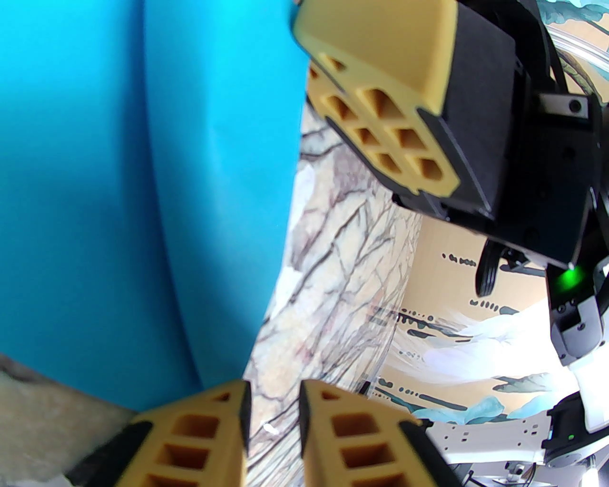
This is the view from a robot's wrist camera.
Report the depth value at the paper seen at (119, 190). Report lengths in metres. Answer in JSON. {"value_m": 0.05}
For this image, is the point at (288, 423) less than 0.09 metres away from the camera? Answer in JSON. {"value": false}
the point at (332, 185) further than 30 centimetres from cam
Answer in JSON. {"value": false}
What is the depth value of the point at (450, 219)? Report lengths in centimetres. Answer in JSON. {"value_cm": 10}
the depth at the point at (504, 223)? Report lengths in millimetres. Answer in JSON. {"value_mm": 77}
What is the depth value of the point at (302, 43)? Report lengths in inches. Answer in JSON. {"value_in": 3}
